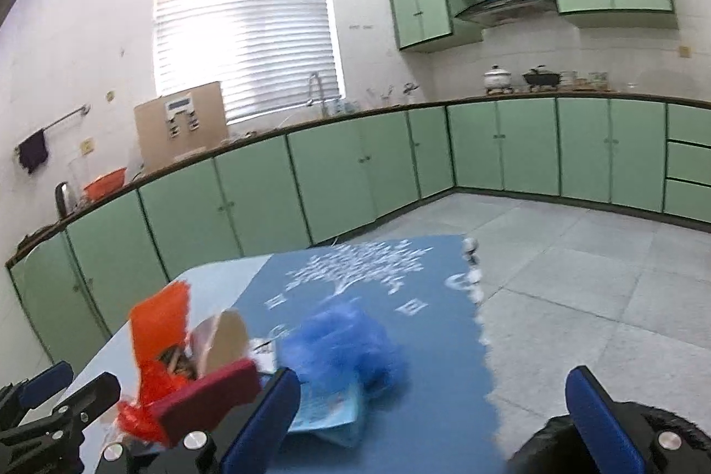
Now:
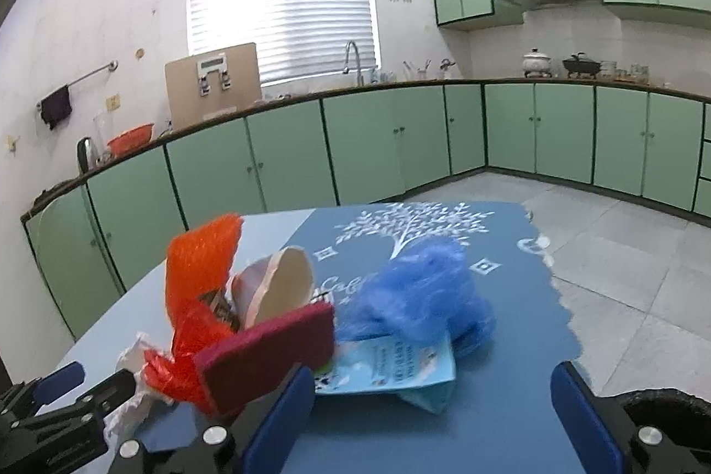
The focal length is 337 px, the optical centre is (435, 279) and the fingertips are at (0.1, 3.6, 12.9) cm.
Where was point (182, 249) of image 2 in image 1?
[140, 315]
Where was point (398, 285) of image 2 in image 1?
[307, 342]
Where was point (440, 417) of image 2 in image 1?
[354, 452]
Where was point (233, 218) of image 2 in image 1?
[180, 285]
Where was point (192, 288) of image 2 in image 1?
[154, 345]
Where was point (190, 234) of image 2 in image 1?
[147, 301]
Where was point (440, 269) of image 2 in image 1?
[337, 327]
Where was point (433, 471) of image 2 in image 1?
out of view
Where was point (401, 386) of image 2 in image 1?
[313, 427]
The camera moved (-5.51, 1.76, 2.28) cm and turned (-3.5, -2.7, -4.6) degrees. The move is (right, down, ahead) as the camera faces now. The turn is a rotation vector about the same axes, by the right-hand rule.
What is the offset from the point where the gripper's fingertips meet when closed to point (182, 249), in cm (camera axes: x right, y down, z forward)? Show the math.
Match in image 1: (140, 315)
Lens distortion: too large to triangulate
Depth: about 17.1 cm
Right of the camera: about -16.3 cm
Down from the camera: about -1.9 cm
Offset = (right, down, depth) - fingertips = (-16.3, -1.9, 17.1) - (0.1, 3.6, 12.9) = (-16.4, -5.5, 4.2) cm
Between the fingers? no
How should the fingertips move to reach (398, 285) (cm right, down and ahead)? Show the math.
Match in image 1: (307, 342)
Lens distortion: too large to triangulate
Depth: about 19.9 cm
Right of the camera = (x - centre x) * depth / focal length = (398 - 435) * 19.9 / 337 = -2.2 cm
Down from the camera = (y - centre y) * depth / focal length = (285 - 279) * 19.9 / 337 = 0.4 cm
Offset = (right, down, depth) - fingertips = (-2.2, 0.4, 19.9) - (0.1, 3.6, 12.9) = (-2.3, -3.2, 7.0) cm
Between the fingers? no
